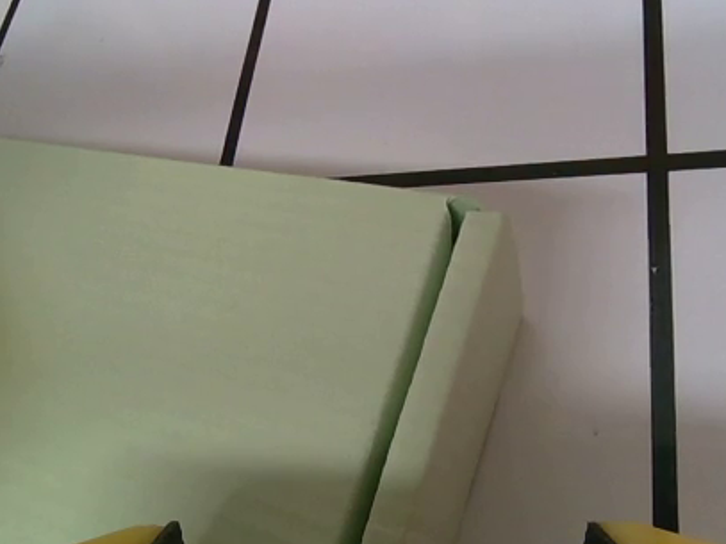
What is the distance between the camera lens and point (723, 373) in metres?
0.12

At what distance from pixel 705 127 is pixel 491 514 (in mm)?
86

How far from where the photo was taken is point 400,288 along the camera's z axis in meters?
0.10

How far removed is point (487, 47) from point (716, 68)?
4.9cm

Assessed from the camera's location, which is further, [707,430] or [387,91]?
[387,91]

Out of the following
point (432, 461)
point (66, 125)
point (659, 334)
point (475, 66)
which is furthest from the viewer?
point (66, 125)

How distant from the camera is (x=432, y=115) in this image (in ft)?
0.53

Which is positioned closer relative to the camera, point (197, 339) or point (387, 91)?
point (197, 339)

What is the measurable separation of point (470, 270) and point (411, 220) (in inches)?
0.48

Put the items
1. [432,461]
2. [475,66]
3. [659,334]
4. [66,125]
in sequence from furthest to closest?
[66,125]
[475,66]
[659,334]
[432,461]

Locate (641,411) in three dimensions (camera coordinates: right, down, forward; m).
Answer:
(0.048, 0.024, 0.121)

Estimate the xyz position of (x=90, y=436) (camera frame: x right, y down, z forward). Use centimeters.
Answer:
(-4.3, 2.6, 10.9)

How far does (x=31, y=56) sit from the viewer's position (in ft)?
0.74

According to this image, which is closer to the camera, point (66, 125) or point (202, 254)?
point (202, 254)

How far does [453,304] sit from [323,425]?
1.01 inches

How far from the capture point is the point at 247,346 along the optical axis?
108 mm

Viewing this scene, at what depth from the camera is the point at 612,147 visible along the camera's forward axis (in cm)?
14.4

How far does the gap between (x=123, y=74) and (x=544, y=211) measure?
0.13m

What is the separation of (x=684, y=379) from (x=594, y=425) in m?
0.02

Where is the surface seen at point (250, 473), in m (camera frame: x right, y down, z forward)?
(-0.016, 0.029, 0.099)

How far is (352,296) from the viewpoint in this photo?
106 mm

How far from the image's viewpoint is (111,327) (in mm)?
117

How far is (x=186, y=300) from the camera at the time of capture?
0.374ft
